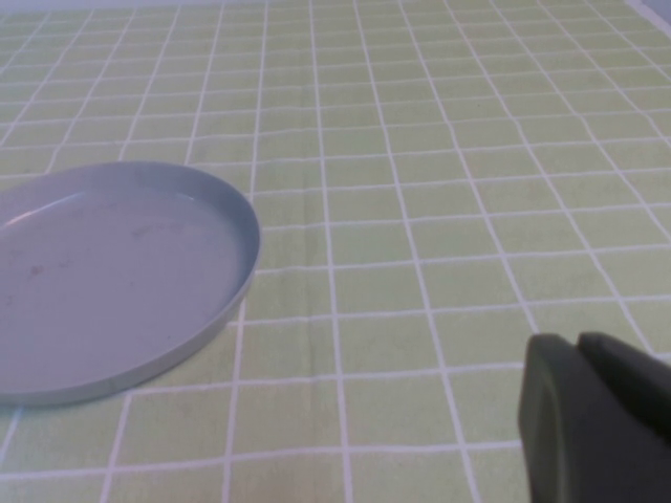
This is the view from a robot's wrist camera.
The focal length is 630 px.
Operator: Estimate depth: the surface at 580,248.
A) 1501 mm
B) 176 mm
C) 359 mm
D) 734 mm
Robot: C
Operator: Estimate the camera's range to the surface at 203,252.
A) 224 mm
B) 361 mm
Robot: B
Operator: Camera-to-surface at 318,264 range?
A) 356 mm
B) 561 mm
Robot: A
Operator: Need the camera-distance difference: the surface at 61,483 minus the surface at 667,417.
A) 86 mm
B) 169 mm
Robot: B
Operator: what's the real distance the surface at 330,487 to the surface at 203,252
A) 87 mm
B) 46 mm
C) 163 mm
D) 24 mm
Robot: C
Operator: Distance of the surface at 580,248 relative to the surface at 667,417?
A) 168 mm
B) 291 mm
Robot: B
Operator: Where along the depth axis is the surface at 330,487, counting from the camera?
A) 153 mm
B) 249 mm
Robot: B
